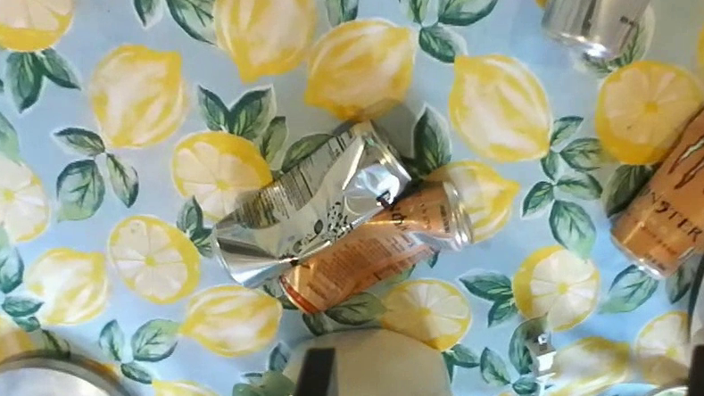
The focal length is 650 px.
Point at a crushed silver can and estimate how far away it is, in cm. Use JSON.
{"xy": [348, 181], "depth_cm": 44.7}
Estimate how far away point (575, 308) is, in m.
0.559
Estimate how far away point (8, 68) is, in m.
0.478
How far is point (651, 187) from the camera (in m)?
0.480
